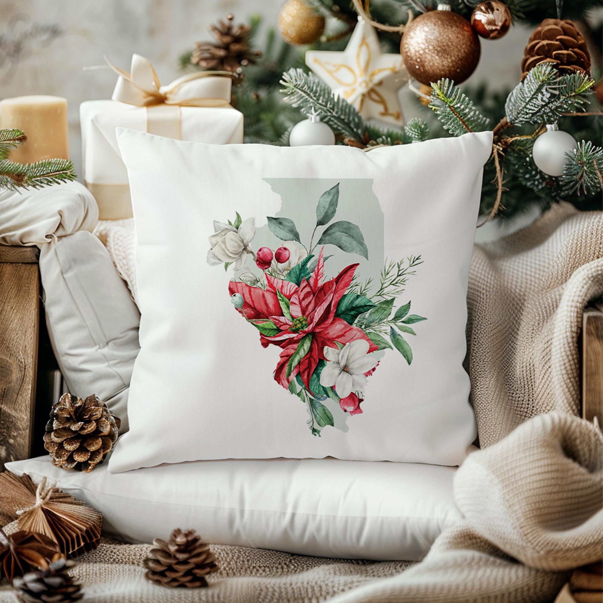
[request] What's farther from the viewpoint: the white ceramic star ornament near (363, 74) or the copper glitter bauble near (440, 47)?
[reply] the white ceramic star ornament
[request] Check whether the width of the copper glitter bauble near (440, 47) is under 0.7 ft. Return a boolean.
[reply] true
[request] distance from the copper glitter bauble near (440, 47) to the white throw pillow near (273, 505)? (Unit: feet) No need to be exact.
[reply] roughly 2 ft
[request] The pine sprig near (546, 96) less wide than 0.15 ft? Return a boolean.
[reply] false
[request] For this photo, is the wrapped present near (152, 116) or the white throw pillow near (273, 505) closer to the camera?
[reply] the white throw pillow
